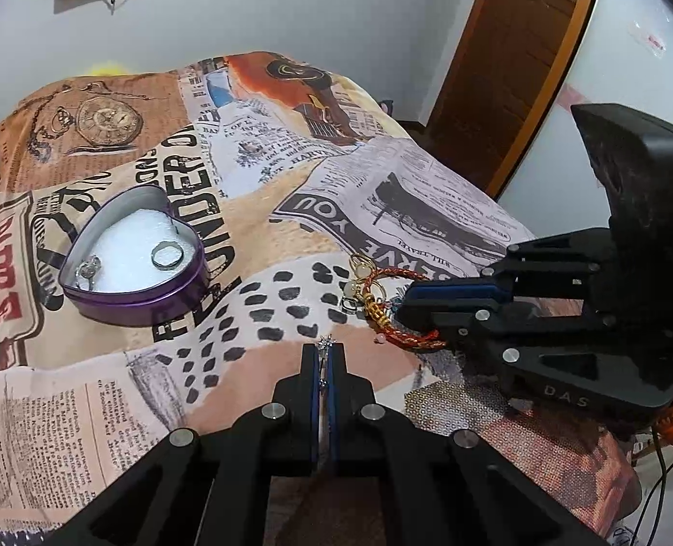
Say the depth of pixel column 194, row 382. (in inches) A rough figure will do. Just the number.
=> 5
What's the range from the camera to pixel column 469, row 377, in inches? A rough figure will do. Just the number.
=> 5
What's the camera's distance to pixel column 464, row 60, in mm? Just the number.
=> 1503
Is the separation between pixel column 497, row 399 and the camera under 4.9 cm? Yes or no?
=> no
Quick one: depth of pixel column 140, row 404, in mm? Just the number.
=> 120
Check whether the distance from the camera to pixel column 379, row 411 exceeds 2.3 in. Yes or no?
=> yes
